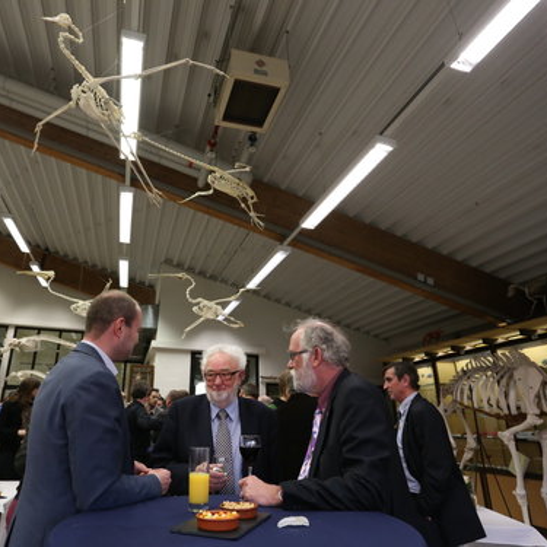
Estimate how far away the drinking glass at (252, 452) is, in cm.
156.5
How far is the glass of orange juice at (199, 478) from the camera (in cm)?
130.6
